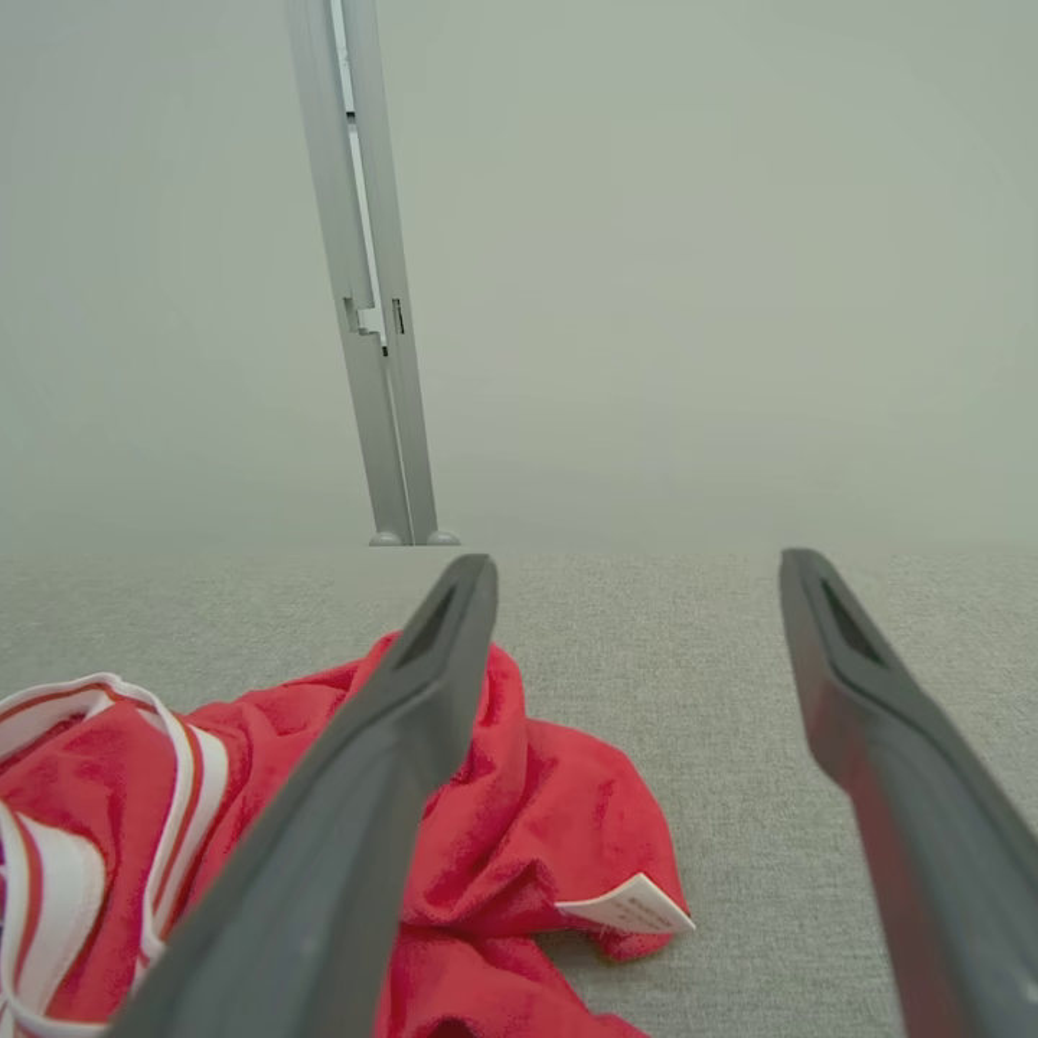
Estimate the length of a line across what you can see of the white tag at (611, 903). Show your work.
True span ≈ 3.4 cm
Opposite edges: (557, 903), (675, 903)
Span in pixels = 675 − 557 = 118 px
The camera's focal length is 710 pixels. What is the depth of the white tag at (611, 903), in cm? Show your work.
Distance = focal length × true span / span in pixels = 710 × 3.4 / 118 = 20.5 cm
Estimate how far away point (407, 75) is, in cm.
64.7
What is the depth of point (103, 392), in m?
0.775
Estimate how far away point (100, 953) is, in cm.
16.7
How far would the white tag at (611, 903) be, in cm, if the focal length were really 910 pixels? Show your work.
Distance = focal length × true span / span in pixels = 910 × 3.4 / 118 = 26.2 cm
